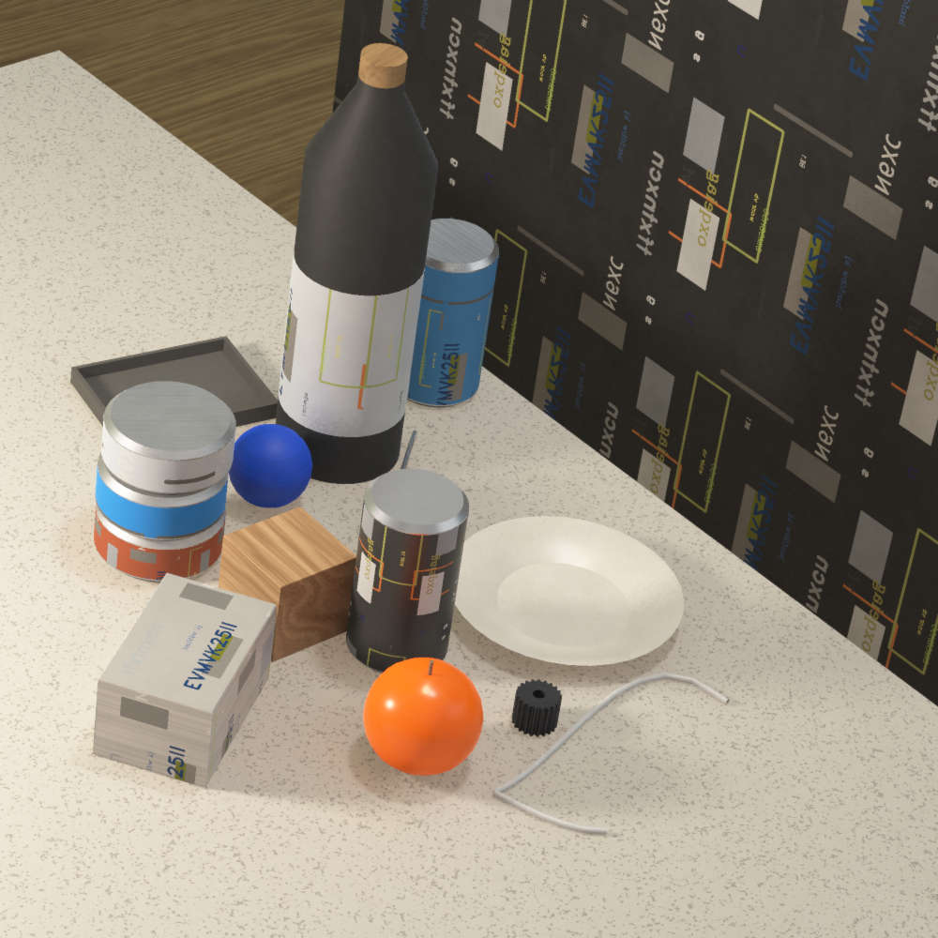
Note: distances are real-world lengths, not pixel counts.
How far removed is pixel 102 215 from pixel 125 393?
0.40m

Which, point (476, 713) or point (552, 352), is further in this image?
point (552, 352)

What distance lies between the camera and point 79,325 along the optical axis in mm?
2402

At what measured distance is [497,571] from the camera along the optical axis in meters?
2.22

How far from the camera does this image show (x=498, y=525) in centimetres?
224.2

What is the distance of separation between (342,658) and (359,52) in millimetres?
942

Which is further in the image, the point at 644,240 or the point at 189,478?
the point at 644,240

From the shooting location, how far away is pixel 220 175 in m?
2.59

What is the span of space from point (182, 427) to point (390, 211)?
19.4 cm

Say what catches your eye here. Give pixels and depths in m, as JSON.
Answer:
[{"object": "bottle", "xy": [358, 276], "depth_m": 2.187}, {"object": "gear", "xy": [537, 707], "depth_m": 2.085}]

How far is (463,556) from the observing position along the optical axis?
2.21 metres

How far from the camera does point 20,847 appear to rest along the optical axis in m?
1.96

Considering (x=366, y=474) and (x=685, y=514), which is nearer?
(x=366, y=474)

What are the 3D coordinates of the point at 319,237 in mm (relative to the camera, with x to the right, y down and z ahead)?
(-98, -151, 2182)

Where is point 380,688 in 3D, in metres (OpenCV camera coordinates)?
(-0.054, 0.134, 2.030)

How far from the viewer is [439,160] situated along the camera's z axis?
114.43 inches

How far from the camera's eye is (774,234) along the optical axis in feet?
8.58

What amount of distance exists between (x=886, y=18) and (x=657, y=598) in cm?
51.6
